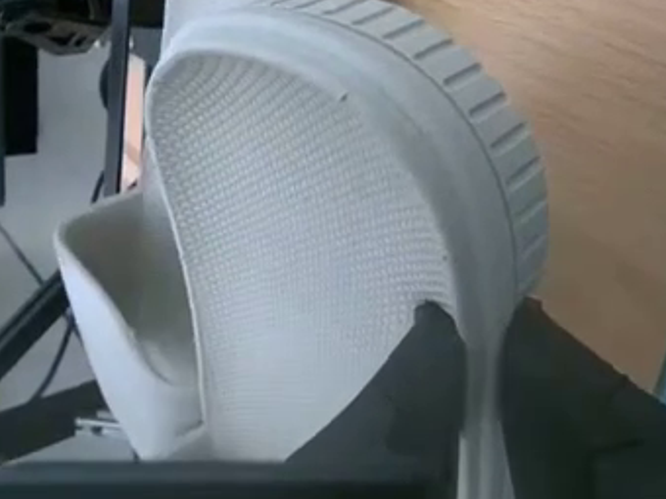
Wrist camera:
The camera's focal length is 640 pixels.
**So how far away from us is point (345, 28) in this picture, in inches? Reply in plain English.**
Along the camera's viewing axis, point (345, 28) is 4.0 inches out.

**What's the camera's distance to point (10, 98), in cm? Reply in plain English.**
Point (10, 98) appears at a camera distance of 78.2 centimeters.

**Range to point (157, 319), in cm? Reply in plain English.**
Measured from the camera, point (157, 319) is 22.2 centimeters away.

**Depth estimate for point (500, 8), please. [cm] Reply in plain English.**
The distance from the camera to point (500, 8) is 14.4 centimeters.

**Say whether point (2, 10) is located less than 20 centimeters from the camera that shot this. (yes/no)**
no

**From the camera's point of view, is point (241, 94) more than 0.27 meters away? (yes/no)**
no

